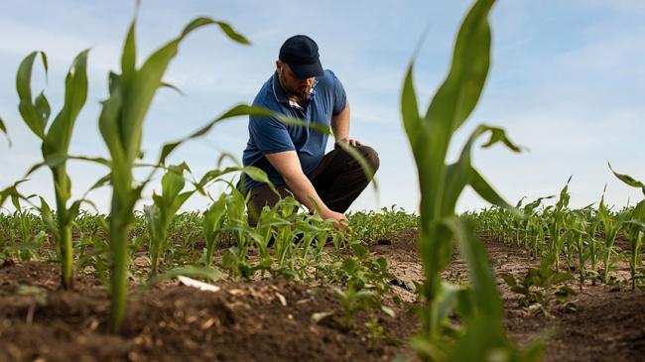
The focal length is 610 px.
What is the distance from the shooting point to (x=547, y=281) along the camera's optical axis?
8.65 feet

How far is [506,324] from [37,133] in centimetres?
193

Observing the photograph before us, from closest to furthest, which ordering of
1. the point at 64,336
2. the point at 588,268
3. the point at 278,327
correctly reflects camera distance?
the point at 64,336, the point at 278,327, the point at 588,268

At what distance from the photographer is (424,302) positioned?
2.88 metres

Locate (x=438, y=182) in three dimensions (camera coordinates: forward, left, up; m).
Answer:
(1.42, -0.27, 0.00)

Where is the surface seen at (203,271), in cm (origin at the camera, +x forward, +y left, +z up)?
(168, 33, -25)

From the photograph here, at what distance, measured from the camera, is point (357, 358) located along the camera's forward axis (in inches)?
68.4

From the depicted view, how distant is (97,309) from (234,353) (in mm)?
376

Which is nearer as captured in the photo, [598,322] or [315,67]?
[598,322]

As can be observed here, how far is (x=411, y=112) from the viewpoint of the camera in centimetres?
152

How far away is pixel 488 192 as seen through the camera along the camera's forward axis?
167 centimetres

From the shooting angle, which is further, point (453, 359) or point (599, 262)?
point (599, 262)

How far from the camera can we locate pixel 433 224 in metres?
1.39

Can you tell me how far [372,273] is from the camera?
287cm

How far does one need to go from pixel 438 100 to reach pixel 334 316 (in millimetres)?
912

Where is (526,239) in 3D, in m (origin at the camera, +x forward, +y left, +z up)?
(5.67, -1.90, -0.55)

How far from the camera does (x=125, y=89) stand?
4.95 feet

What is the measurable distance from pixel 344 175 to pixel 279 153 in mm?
1144

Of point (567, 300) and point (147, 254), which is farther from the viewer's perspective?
point (147, 254)

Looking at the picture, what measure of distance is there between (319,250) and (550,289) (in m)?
1.20

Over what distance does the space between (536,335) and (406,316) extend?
52cm

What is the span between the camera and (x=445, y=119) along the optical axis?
1389 millimetres

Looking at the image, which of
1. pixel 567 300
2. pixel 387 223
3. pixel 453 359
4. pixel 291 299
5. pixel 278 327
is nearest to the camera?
pixel 453 359
